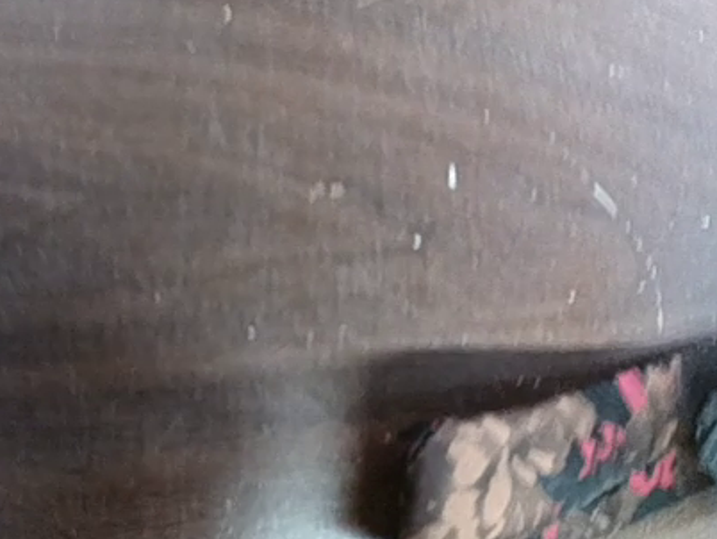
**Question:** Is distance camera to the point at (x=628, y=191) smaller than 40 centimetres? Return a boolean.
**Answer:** true

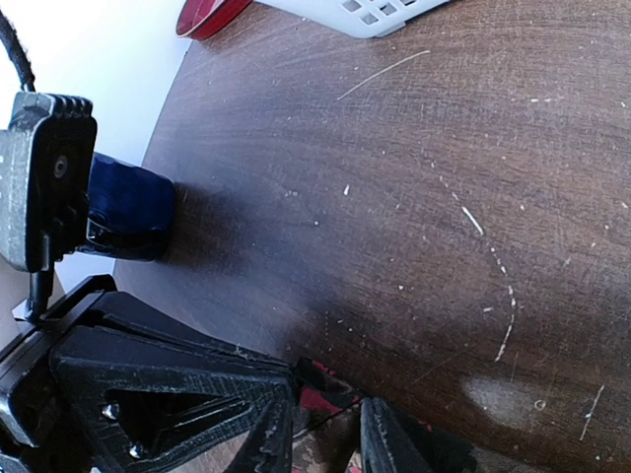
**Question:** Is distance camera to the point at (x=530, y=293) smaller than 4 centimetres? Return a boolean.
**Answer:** false

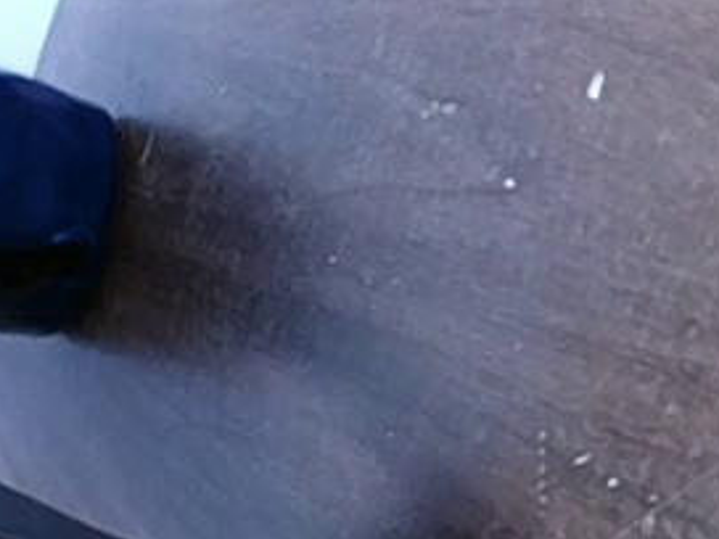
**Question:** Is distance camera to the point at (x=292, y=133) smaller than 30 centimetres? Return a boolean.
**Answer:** true

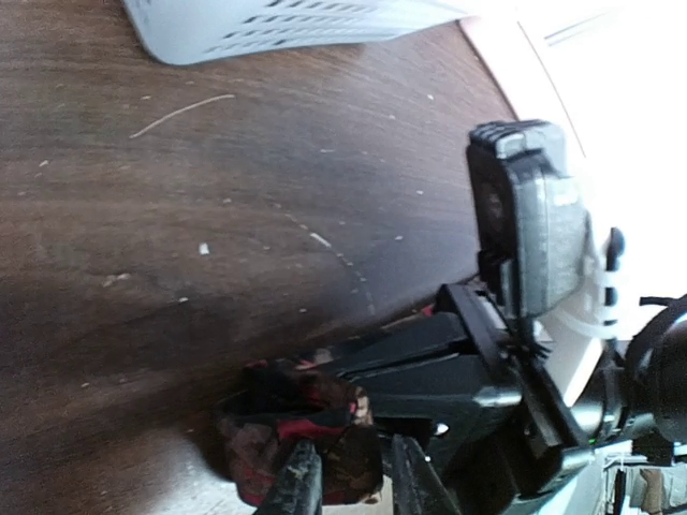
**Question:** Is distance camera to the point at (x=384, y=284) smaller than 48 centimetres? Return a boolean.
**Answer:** true

